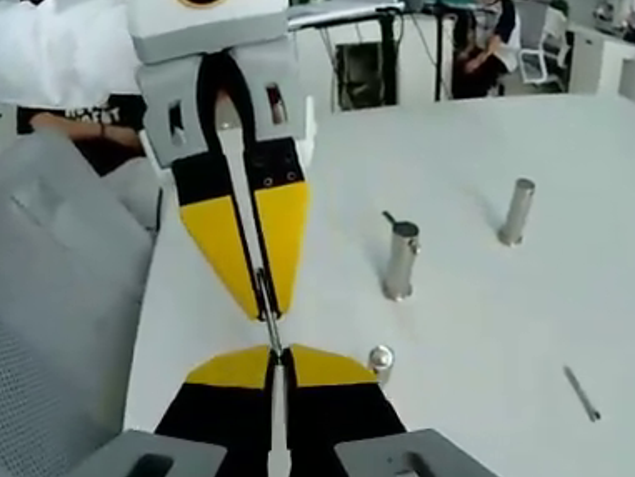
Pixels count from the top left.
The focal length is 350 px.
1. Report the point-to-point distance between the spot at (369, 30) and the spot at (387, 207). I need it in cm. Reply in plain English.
Going straight from the spot at (369, 30) to the spot at (387, 207) covers 170.8 cm.
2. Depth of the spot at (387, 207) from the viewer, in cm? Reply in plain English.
From the lens, the spot at (387, 207) is about 37.4 cm away.
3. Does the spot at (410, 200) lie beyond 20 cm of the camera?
yes
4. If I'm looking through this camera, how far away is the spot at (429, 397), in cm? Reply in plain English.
By my estimate, the spot at (429, 397) is 21.1 cm from the camera.
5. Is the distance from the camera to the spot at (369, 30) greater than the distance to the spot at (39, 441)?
yes
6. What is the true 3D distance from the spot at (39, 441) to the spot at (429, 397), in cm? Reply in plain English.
The spot at (429, 397) lies at a distance from the spot at (39, 441) of about 26.1 cm.
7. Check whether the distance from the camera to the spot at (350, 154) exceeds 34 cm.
yes
